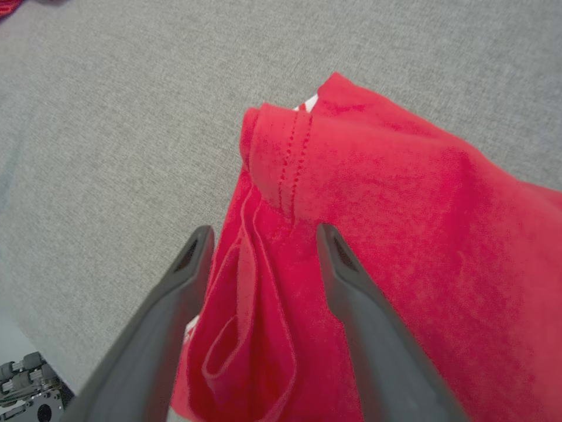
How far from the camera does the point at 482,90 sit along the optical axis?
151 millimetres

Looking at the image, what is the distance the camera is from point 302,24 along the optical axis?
0.179 m

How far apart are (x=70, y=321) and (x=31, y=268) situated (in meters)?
0.053

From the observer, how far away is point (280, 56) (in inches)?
6.89

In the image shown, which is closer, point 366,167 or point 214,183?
point 366,167

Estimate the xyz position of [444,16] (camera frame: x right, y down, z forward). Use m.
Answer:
(0.091, -0.109, 0.167)

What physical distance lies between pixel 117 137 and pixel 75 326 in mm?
125

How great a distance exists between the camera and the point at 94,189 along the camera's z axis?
7.06 inches

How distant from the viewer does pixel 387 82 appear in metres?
0.160

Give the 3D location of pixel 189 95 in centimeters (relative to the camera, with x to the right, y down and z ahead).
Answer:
(-5.8, -7.4, 17.9)

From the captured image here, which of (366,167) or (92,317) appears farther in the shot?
(92,317)

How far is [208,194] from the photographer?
0.531 ft

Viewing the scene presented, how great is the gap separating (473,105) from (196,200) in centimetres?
15.0

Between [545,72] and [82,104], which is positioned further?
[82,104]

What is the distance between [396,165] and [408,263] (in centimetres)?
3.9

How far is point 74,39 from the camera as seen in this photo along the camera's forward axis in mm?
216

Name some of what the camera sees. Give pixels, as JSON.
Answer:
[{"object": "shirt", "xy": [435, 234]}]

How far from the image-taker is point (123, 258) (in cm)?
16.6
